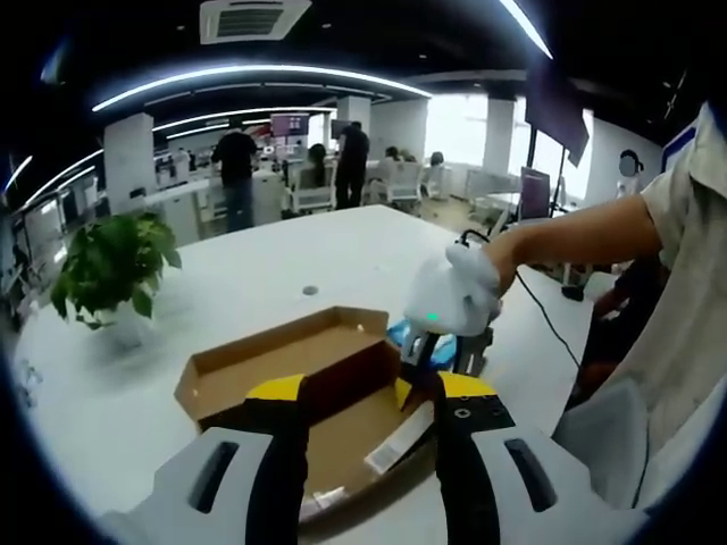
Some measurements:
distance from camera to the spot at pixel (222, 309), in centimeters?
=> 49.1 centimeters
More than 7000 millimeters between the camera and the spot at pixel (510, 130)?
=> no
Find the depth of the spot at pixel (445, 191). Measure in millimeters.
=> 4964 millimeters
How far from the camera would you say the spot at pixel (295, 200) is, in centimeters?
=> 242.1 centimeters
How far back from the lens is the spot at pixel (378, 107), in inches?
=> 220.2 inches
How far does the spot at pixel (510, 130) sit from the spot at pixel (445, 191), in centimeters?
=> 205.5 centimeters
